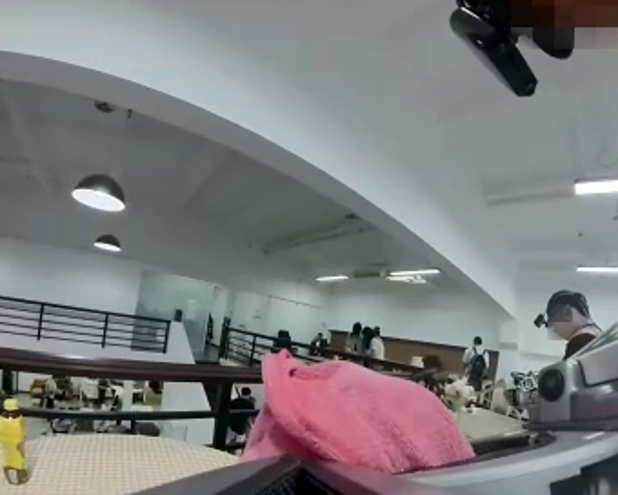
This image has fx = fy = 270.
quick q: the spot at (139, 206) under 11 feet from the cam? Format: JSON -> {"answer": false}
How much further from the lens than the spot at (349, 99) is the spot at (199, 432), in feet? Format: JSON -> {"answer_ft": 5.2}
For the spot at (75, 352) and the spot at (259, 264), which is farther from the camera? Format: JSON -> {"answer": "spot at (259, 264)"}
